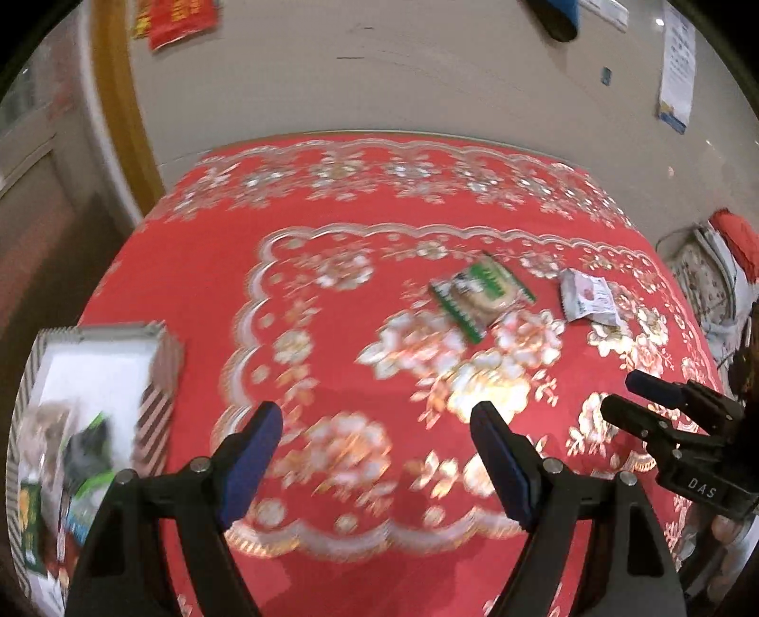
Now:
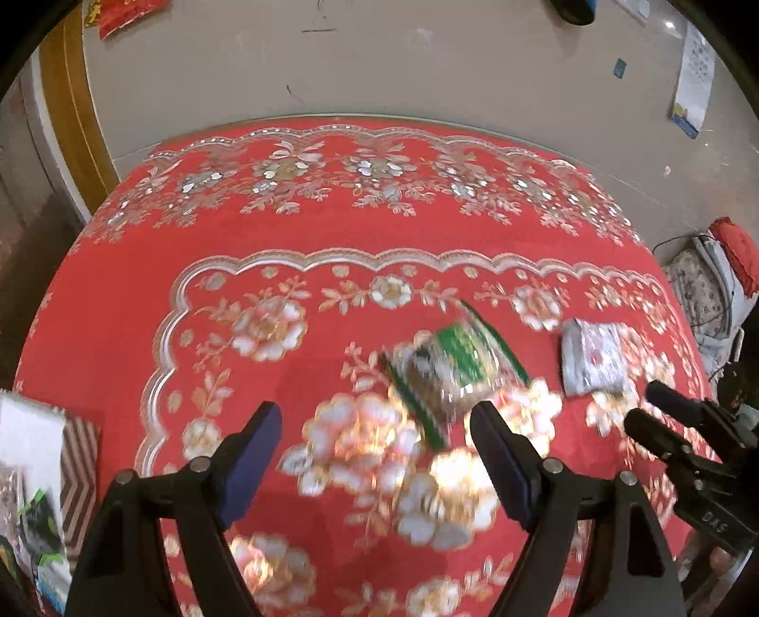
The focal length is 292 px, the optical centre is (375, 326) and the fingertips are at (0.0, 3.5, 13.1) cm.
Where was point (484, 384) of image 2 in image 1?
[506, 300]
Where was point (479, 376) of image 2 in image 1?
[503, 292]
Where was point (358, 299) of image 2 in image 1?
[408, 254]
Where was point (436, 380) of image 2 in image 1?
[471, 293]
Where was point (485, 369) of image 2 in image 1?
[507, 290]
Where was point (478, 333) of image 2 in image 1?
[498, 269]
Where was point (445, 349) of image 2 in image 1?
[475, 275]
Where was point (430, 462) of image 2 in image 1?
[472, 355]
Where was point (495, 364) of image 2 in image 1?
[513, 289]
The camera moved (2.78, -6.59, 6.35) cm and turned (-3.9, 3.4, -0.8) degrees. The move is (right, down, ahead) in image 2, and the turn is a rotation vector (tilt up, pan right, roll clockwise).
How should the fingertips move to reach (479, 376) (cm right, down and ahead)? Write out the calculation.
In image 1: (503, 292)
Lens distortion: small
Without the rotation = (503, 292) rotated by (3.9, -3.4, 0.8) degrees = (485, 274)
Parallax in y = 274 - 376 = -102 px
Pixels from centre = 274 - 326 = -52 px
Depth = (focal length * move down - pixels from centre * move ahead) / parallax = (292 * (-6.59) - (-52) * 6.35) / (-102) = (-1924.28 - (-330.2)) / (-102) = -1594.08 / (-102) = 15.6 cm
Right of the camera: about 5.9 cm
Down from the camera: about 2.8 cm
From the fingertips = (right, down, depth) - fingertips = (5.9, 2.8, 15.6) - (0.0, 3.5, 13.1) = (5.9, -0.7, 2.5) cm
Is that point where the fingertips would close? no
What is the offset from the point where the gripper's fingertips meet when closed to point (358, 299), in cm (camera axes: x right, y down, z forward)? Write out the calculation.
In image 1: (408, 254)
Lens distortion: small
Without the rotation = (408, 254) rotated by (3.9, -3.4, 0.8) degrees = (392, 233)
Parallax in y = 233 - 299 = -66 px
Pixels from centre = 233 - 326 = -93 px
Depth = (focal length * move down - pixels from centre * move ahead) / parallax = (292 * (-6.59) - (-93) * 6.35) / (-66) = (-1924.28 - (-590.55)) / (-66) = -1333.73 / (-66) = 20.2 cm
Right of the camera = (x - centre x) * depth / focal length = (358 - 375) * 20.2 / 292 = -1.2 cm
Down from the camera = (y - centre y) * depth / focal length = (299 - 326) * 20.2 / 292 = -1.9 cm
From the fingertips = (right, down, depth) - fingertips = (-1.2, -1.9, 20.2) - (0.0, 3.5, 13.1) = (-1.2, -5.4, 7.1) cm
Is that point where the fingertips would close? no
